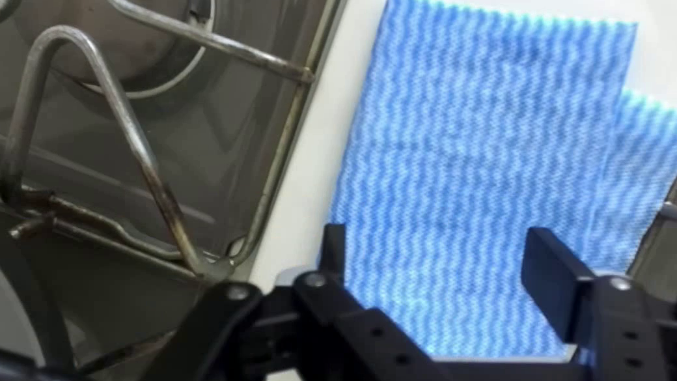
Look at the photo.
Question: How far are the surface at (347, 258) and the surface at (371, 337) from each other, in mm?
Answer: approx. 132mm

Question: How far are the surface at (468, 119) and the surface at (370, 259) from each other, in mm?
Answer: approx. 80mm

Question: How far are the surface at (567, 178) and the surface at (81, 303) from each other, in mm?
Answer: approx. 269mm

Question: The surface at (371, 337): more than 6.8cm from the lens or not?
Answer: yep

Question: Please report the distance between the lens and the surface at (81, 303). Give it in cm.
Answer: approx. 27.5cm

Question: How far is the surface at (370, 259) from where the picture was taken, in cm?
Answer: approx. 22.5cm

